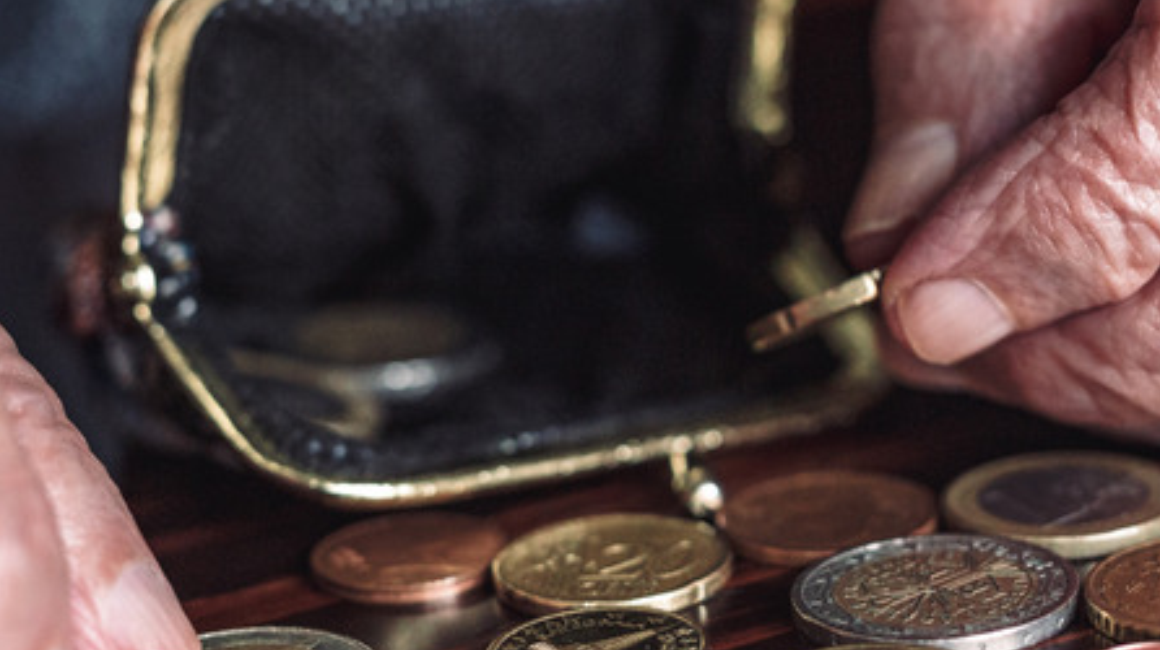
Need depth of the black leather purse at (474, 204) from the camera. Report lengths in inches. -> About 14 inches.
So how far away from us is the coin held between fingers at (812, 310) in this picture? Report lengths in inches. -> About 11 inches.
